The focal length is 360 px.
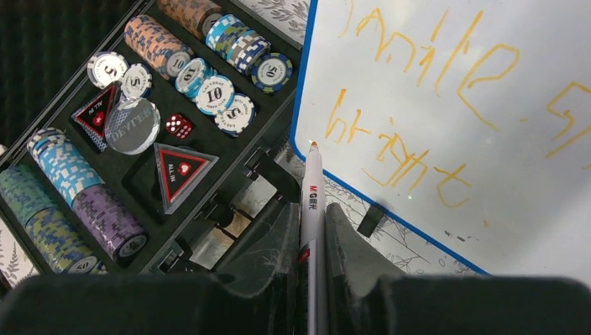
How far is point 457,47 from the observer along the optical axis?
0.665ft

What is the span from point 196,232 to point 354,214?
149 mm

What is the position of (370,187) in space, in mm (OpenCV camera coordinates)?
(64, 17, 305)

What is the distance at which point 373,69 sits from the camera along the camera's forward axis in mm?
246

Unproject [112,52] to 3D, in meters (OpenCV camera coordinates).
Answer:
(-0.193, -0.121, 0.391)

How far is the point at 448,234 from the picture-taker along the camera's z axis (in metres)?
0.279

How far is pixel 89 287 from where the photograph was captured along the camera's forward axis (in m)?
0.034

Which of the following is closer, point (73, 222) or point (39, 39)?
point (73, 222)

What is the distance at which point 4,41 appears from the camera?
0.398m

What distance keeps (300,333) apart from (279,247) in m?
0.023

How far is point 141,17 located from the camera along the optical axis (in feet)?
1.250

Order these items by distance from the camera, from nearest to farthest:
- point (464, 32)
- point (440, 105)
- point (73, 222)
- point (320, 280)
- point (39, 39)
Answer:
point (320, 280)
point (464, 32)
point (440, 105)
point (73, 222)
point (39, 39)

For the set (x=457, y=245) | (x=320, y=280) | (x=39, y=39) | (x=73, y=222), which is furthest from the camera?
(x=39, y=39)

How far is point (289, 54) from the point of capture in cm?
34.1

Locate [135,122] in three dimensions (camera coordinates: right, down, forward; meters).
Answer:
(-0.155, -0.044, 0.361)

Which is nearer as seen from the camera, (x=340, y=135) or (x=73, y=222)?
(x=340, y=135)

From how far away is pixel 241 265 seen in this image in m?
0.085

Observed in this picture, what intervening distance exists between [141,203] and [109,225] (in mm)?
33

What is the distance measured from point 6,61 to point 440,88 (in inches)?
17.47

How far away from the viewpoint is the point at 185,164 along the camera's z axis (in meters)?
0.346

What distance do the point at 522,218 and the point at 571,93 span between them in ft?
0.298

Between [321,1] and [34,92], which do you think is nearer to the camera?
[321,1]

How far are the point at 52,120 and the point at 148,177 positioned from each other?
13.8 cm
